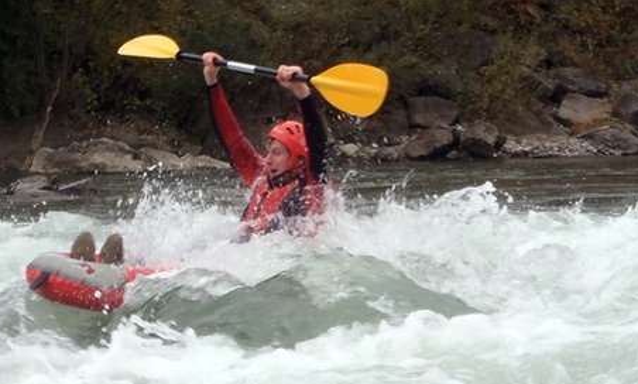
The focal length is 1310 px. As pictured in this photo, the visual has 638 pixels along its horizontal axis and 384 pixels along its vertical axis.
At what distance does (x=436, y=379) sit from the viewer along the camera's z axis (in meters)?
4.73

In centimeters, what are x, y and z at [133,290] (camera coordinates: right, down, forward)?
(-92, 49, 651)

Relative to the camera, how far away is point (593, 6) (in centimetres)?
2380

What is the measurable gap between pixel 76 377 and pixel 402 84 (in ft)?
51.8

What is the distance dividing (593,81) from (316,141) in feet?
51.2

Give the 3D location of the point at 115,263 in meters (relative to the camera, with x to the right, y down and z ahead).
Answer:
(-1.06, 0.37, 6.82)

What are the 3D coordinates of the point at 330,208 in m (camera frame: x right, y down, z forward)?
(0.06, 0.09, 6.94)

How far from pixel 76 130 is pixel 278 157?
42.4ft

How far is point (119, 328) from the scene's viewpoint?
589 cm

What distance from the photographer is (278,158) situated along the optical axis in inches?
271

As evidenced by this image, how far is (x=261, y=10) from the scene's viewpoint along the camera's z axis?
21476 millimetres

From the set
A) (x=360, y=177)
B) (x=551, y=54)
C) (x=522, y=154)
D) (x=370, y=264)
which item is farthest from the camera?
(x=551, y=54)

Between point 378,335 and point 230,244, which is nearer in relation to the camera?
point 378,335

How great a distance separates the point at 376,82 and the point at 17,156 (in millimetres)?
12031

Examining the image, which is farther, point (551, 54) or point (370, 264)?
point (551, 54)

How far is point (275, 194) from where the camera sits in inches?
273

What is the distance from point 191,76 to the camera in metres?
19.1

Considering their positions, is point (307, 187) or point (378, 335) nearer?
point (378, 335)

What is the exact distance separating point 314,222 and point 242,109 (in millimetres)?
12998

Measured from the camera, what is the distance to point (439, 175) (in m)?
15.5

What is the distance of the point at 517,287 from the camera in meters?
6.91

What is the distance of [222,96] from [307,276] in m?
1.50

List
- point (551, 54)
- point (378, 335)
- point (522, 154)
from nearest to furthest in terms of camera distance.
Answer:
point (378, 335)
point (522, 154)
point (551, 54)
